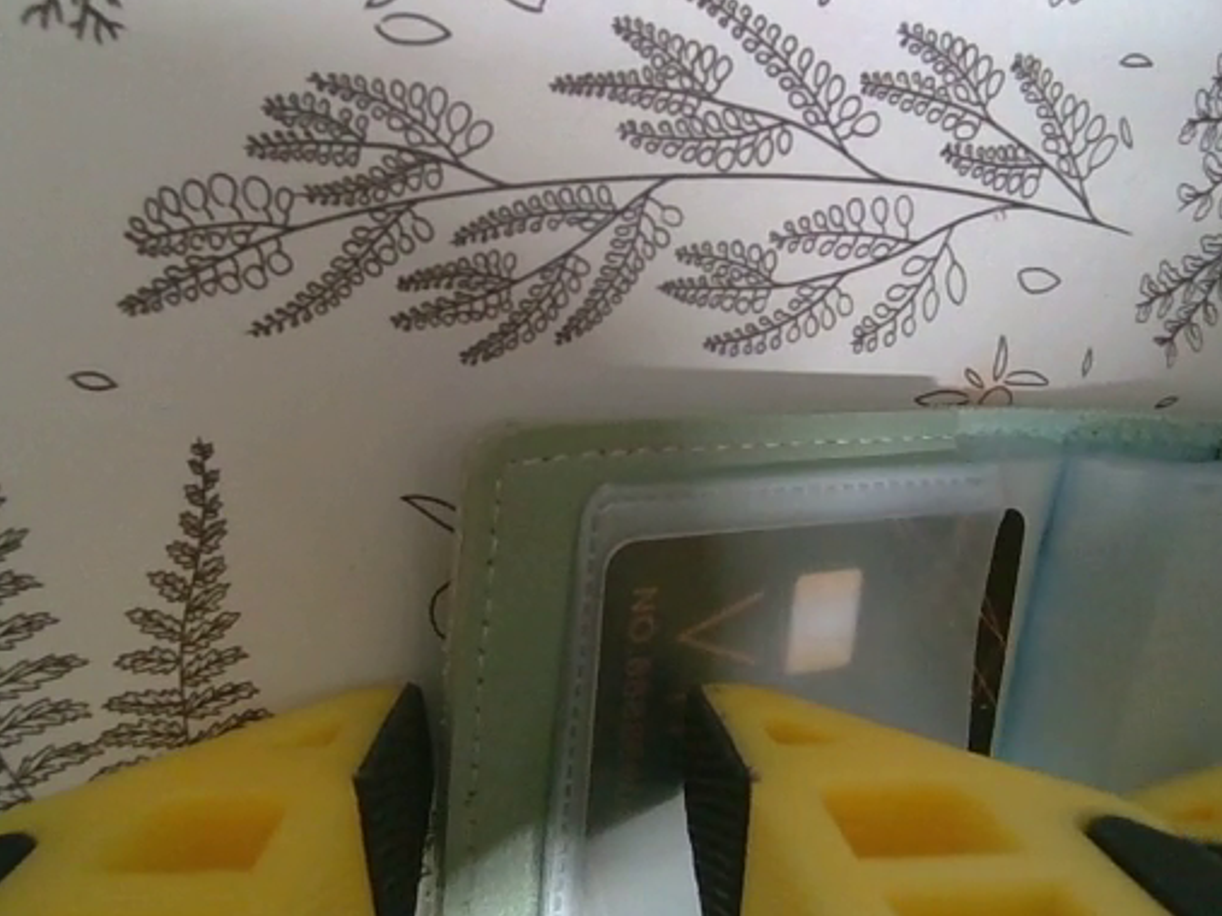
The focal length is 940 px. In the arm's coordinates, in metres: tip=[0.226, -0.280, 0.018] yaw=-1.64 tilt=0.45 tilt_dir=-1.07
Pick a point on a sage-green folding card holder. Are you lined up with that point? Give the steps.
Sage-green folding card holder: pixel (550, 495)
Spot straight below the gripper: (558, 726)
Offset right in the image: about -0.001 m
Offset up in the image: about 0.024 m
Image right, in the arm's axes = (cos(yaw), sin(yaw)) = (cos(-1.64), sin(-1.64)) = (-0.069, -0.998)
Image up, in the arm's axes = (-sin(yaw), cos(yaw)) = (0.998, -0.069)
Move = offset right * image right + offset up * image up = -0.001 * (-0.069, -0.998) + 0.024 * (0.998, -0.069) = (0.024, -0.001) m
Goal = tip + move = (0.226, -0.280) + (0.024, -0.001) = (0.250, -0.281) m
Length of the move = sqrt(0.024^2 + (-0.001)^2) = 0.024 m
Lined up (within 0.02 m)? 0.024 >= 0.02, so no
